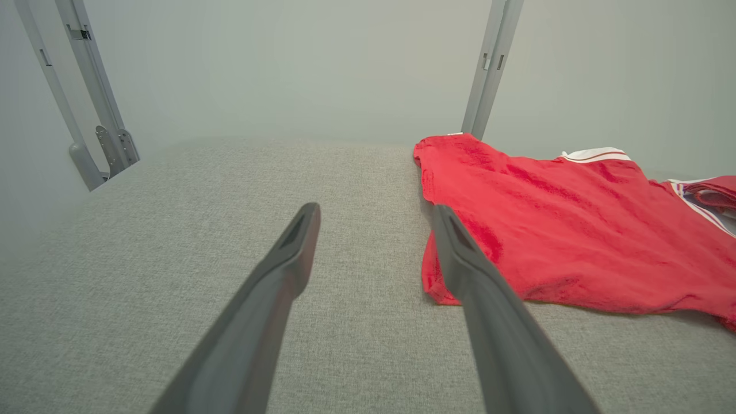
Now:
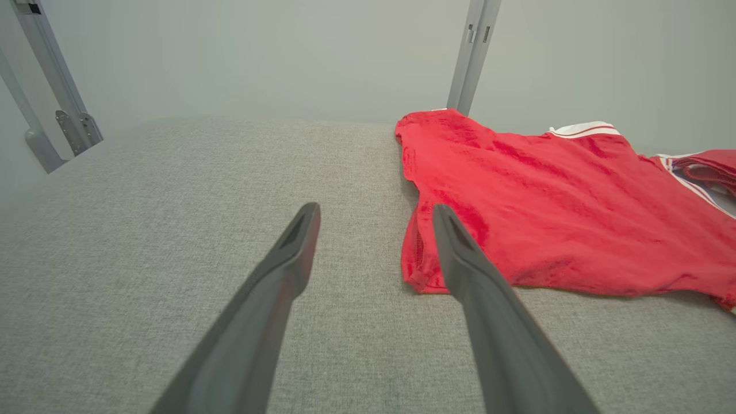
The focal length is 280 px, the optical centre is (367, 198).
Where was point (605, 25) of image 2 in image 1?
[616, 53]
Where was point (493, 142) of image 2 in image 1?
[507, 166]
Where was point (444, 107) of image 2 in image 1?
[459, 131]
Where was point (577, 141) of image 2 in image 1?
[589, 166]
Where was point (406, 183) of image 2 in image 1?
[425, 203]
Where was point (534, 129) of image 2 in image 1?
[548, 155]
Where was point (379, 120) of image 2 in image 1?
[396, 141]
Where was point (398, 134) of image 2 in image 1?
[416, 157]
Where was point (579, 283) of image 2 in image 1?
[587, 300]
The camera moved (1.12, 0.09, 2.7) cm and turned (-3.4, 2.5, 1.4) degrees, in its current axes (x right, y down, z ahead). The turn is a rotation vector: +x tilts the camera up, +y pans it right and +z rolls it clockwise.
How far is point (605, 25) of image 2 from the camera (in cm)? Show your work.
Match in image 1: (616, 53)
Lens distortion: too large to triangulate
Depth by eye ≈ 64.5 cm
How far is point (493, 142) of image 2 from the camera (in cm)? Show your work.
Match in image 1: (507, 166)
Lens distortion: small
With the camera's turn undone = (507, 166) rotated by (3.4, -2.5, -1.4) degrees = (492, 147)
Parallax in y = 147 - 142 = 5 px, too small to triangulate
Depth by eye ≈ 38.9 cm
